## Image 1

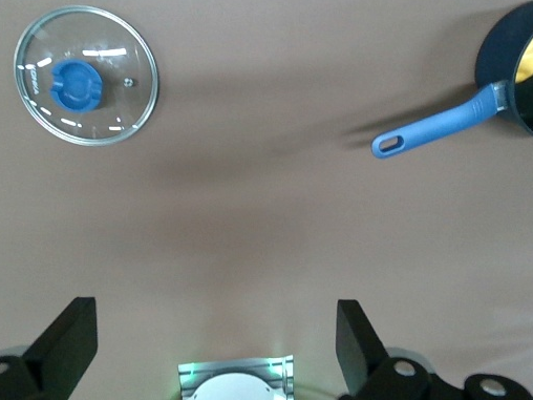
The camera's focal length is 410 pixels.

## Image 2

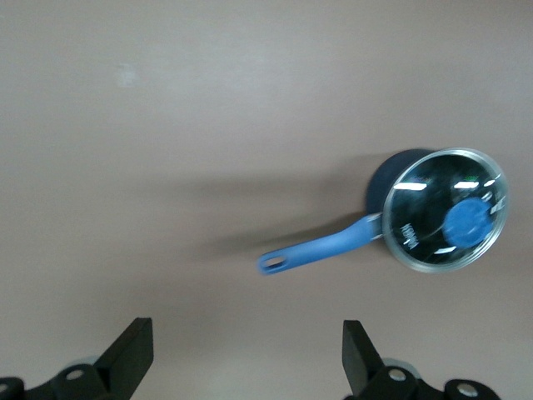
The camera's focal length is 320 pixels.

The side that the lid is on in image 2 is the right.
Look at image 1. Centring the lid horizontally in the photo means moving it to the right.
